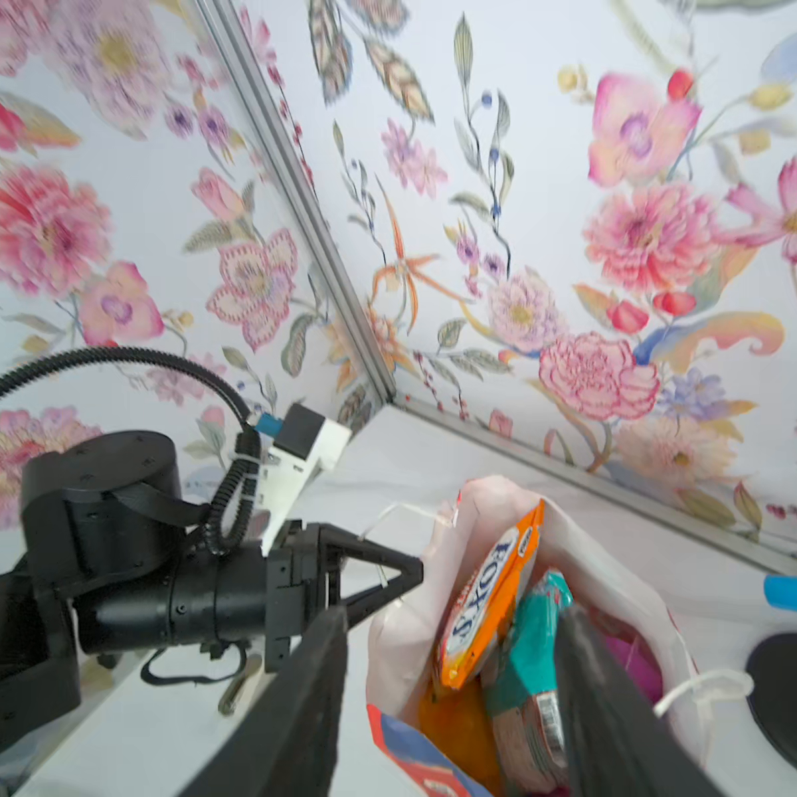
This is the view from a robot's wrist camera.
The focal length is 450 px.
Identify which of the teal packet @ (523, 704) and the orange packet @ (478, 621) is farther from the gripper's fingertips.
the teal packet
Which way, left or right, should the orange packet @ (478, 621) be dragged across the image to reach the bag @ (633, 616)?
right
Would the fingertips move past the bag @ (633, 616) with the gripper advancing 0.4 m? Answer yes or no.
yes
